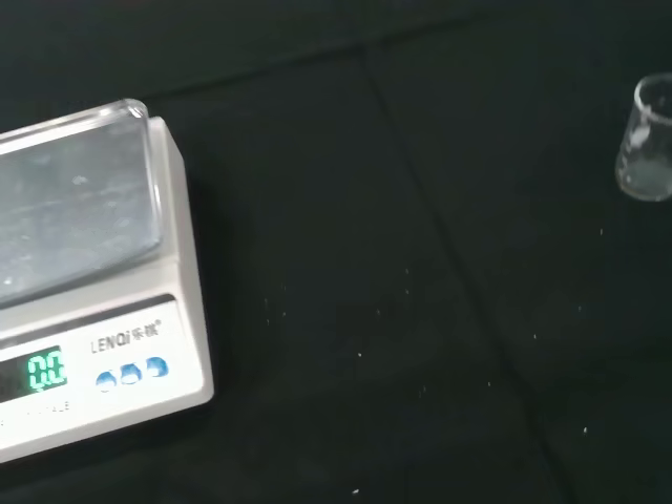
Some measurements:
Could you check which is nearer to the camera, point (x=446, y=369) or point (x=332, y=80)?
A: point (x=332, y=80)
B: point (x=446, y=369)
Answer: B
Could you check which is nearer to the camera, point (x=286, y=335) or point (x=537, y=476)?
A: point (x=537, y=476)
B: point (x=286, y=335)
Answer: A
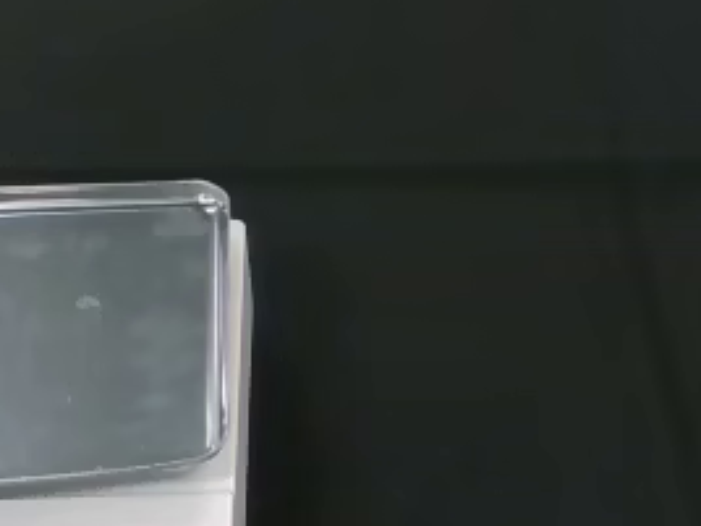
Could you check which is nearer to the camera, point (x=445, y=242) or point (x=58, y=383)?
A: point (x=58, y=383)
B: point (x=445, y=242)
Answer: A
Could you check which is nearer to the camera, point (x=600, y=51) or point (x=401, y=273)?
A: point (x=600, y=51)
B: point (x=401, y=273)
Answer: B
